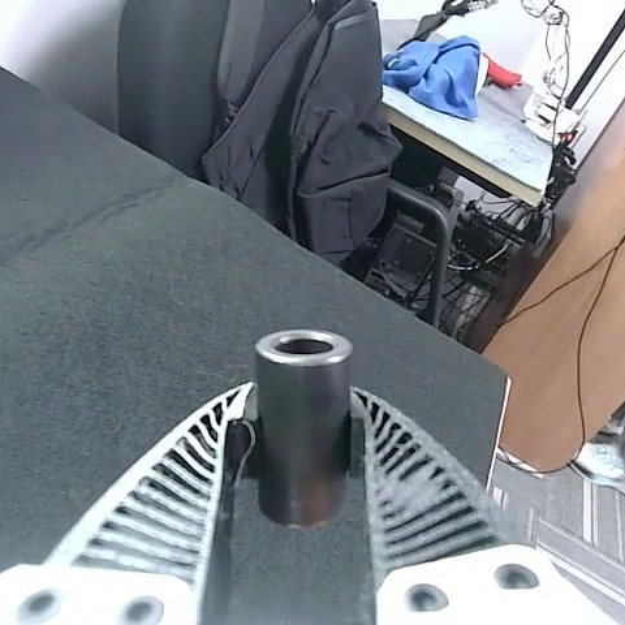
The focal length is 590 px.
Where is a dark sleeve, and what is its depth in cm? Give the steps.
Pixel: (301, 425)
Edges: (304, 330), (304, 525)
Size in pixels = 525 - 330 = 195 px
True size ≈ 4.1 cm
Depth = focal length × true size / size in pixels = 590 × 4.1 / 195 = 12.4 cm
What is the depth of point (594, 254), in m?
1.139
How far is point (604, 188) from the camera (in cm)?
108.0
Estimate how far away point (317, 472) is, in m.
0.121
